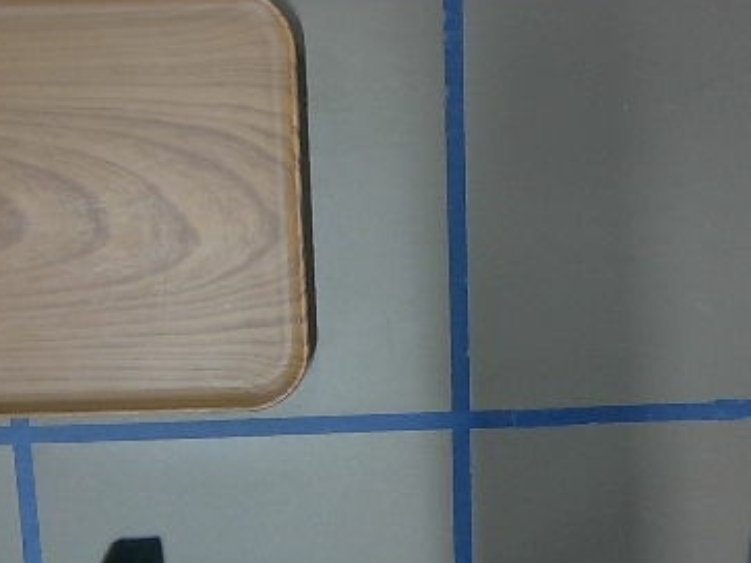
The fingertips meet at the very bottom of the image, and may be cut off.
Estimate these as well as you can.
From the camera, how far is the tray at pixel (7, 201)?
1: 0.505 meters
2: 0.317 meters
1
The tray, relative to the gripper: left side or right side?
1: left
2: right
1
